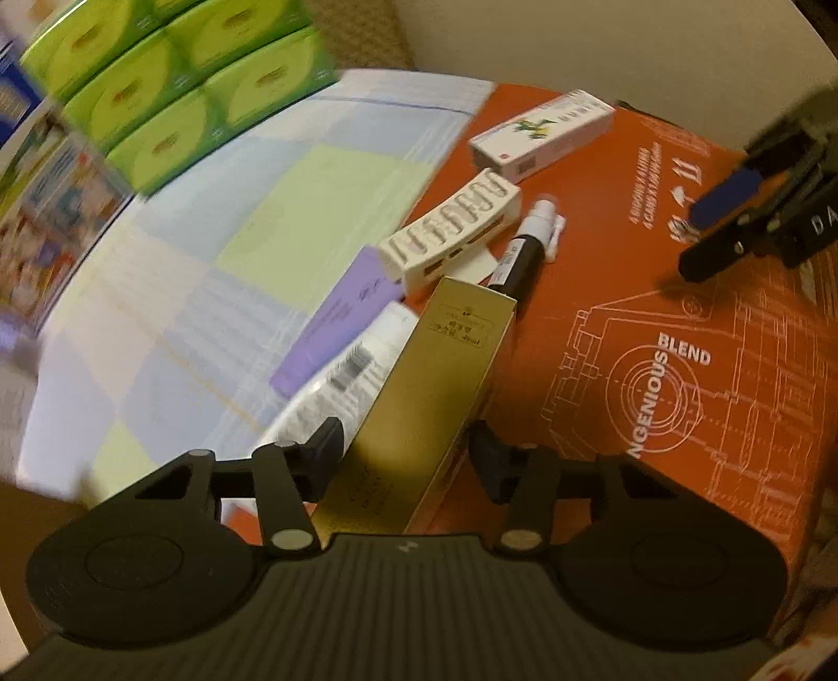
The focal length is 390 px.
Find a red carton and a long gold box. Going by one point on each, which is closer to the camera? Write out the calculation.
Red carton: pixel (654, 314), depth ≈ 19.8 cm
Long gold box: pixel (434, 377), depth ≈ 13.9 cm
Compare the depths: 13.9 < 19.8
Answer: long gold box
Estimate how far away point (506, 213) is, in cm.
21.2
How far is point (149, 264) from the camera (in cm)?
30.8
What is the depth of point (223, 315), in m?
0.260
